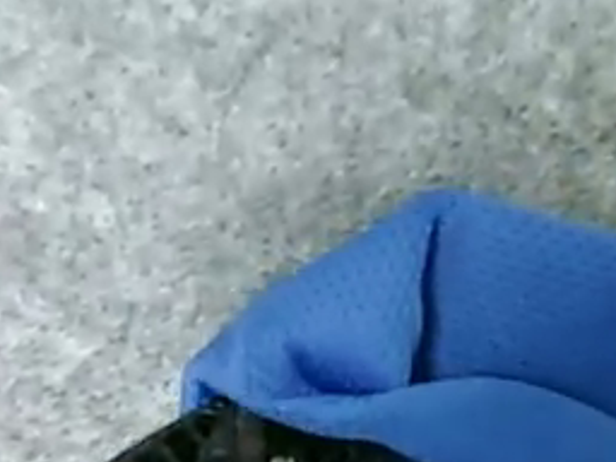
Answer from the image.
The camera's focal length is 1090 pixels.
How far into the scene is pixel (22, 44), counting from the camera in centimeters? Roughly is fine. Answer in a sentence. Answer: Relative to the camera, pixel (22, 44) sits at a depth of 11 cm.
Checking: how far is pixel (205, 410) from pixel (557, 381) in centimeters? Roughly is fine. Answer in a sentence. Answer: The vector from pixel (205, 410) to pixel (557, 381) has a length of 4 cm.
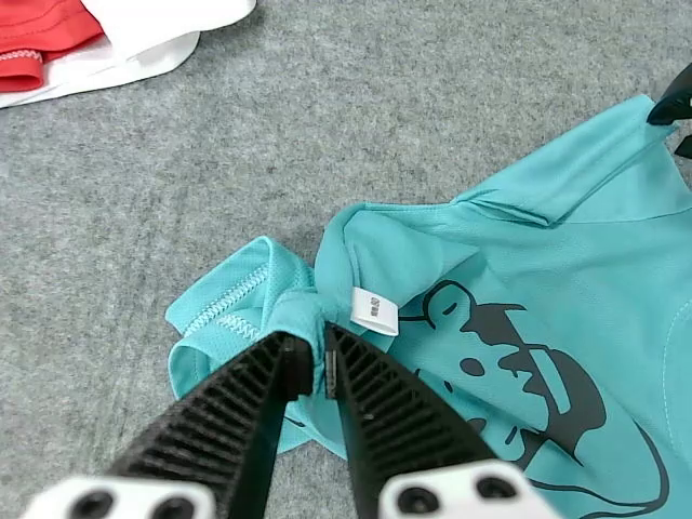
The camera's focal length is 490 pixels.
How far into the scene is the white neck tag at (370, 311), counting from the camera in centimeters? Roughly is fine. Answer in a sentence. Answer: Relative to the camera, the white neck tag at (370, 311) sits at a depth of 17 cm.
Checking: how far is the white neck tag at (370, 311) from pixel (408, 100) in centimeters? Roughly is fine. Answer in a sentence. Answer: The vector from the white neck tag at (370, 311) to pixel (408, 100) has a length of 14 cm.
